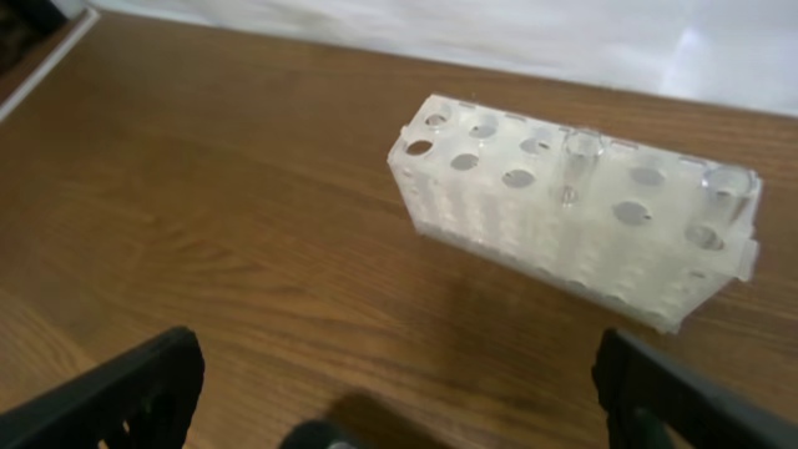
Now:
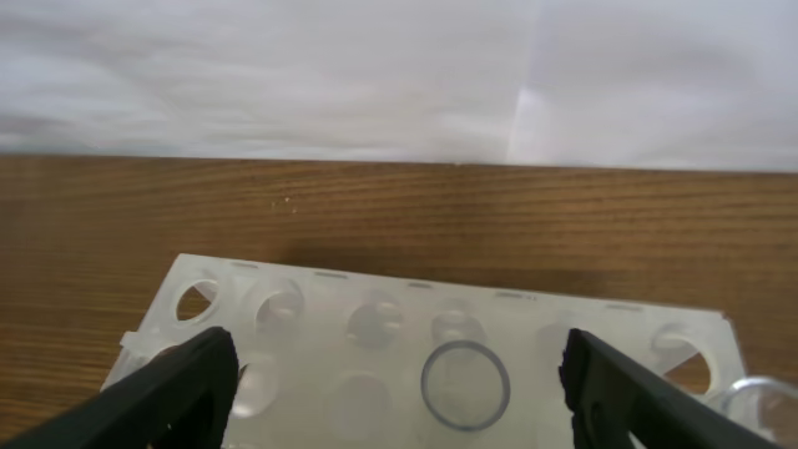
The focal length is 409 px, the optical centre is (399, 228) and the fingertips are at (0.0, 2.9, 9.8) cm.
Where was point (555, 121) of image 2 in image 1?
[710, 62]
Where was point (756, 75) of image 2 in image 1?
out of view
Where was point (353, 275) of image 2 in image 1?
[529, 118]
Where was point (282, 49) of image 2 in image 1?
out of view
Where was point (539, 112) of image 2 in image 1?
[696, 53]
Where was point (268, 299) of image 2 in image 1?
[476, 126]
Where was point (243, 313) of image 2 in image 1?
[462, 129]
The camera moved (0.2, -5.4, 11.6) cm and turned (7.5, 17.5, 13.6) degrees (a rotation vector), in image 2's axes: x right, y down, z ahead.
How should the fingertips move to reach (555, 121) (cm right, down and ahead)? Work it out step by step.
In image 1: (710, 62)
Lens distortion: small
With the camera's turn undone = (710, 62) rotated by (-7.5, -17.5, -13.6) degrees = (507, 98)
Shift in x = 507 - 555 = -48 px
Pixels from centre = 507 - 399 = 108 px
Depth = (focal length * move right - pixels from centre * move ahead) / shift = (409 * 0.2 - 108 * 11.6) / (-48) = (81.8 - 1252.8) / (-48) = -1171 / (-48) = 24.4 cm
Right of the camera = (x - centre x) * depth / focal length = (555 - 399) * 24.4 / 409 = 9.3 cm
Down from the camera = (y - centre y) * depth / focal length = (121 - 228) * 24.4 / 409 = -6.4 cm
From the fingertips = (right, down, depth) - fingertips = (9.3, -6.4, 24.4) - (0.0, 2.9, 9.8) = (9.3, -9.3, 14.6) cm
Between the fingers? no
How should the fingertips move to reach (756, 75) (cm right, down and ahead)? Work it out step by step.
In image 1: out of view, so can't triangulate
Depth by eye ≈ 21.1 cm
Right of the camera ≈ 18.6 cm
Down from the camera ≈ -8.0 cm
From the fingertips = (right, down, depth) - fingertips = (18.6, -8.0, 21.1) - (0.0, 2.9, 9.8) = (18.6, -10.9, 11.3) cm
Between the fingers? no
